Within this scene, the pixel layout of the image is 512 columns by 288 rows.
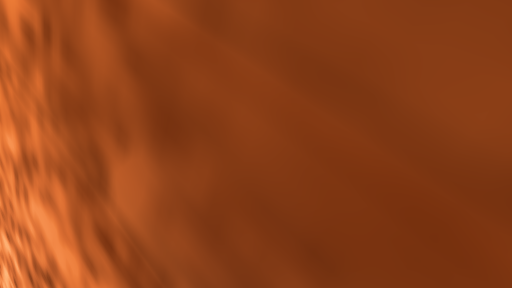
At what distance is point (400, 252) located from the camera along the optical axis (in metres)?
0.093

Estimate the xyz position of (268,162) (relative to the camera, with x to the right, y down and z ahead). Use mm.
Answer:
(4, 7, 119)

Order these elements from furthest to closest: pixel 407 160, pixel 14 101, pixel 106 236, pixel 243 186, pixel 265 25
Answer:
pixel 14 101, pixel 106 236, pixel 243 186, pixel 265 25, pixel 407 160

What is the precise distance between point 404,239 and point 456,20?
2.19 inches

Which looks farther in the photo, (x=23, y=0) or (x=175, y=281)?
(x=23, y=0)

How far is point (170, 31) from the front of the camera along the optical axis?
142 millimetres

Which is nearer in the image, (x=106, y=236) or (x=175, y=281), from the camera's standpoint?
(x=175, y=281)

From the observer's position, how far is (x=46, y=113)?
271 mm

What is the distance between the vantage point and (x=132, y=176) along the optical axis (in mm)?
192

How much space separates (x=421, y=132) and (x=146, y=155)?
13.6cm

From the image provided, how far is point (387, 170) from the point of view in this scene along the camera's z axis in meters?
0.091

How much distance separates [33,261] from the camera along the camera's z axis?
0.419 meters

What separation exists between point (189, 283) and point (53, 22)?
7.45 inches

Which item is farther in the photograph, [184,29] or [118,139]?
[118,139]

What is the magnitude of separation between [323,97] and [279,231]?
52 mm

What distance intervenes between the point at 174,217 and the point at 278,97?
0.304 ft

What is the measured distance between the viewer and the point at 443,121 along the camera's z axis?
3.12 inches

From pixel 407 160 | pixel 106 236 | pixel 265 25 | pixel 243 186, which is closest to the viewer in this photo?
pixel 407 160

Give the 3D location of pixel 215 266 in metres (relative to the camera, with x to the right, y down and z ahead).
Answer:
(-0.019, 0.056, 0.154)

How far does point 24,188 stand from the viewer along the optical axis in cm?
37.3

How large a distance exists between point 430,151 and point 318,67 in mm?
38

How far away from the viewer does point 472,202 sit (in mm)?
79

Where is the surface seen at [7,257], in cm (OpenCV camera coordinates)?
(-40.3, 18.4, 54.7)
